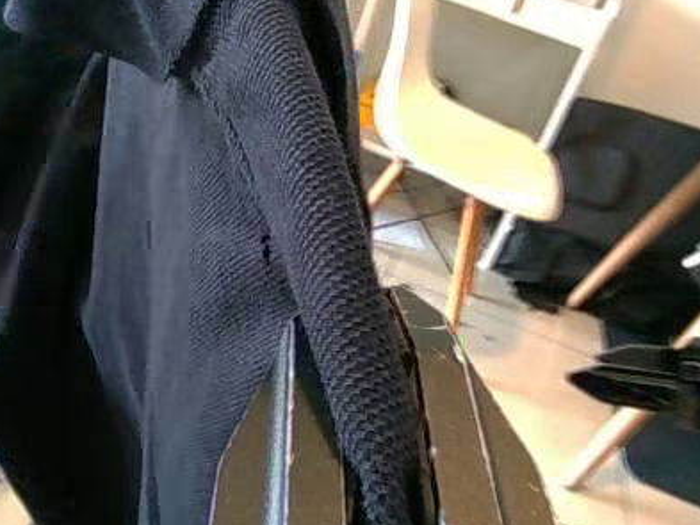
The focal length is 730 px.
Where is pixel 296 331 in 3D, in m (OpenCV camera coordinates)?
(-0.006, 0.008, 0.081)

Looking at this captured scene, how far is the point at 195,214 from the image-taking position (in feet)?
0.394

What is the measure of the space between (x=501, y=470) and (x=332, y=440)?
0.016 metres

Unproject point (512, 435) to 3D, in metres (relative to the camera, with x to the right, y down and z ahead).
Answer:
(0.016, 0.017, 0.075)

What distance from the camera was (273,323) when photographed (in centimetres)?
10.0

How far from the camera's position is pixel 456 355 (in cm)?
8.2

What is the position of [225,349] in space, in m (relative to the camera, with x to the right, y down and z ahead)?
(-0.018, 0.013, 0.107)

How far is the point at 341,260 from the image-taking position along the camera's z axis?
0.076m

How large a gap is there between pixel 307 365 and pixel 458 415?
1.6cm

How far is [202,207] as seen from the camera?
11.8cm

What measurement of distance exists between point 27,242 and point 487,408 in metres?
0.212

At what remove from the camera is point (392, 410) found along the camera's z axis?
0.238 ft

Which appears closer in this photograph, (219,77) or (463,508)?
(463,508)

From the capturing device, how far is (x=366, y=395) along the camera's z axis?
72 millimetres

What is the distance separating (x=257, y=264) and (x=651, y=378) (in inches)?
17.37

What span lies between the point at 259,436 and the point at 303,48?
4.6 cm

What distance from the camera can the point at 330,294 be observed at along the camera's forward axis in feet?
0.245

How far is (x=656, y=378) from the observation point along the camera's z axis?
0.486m
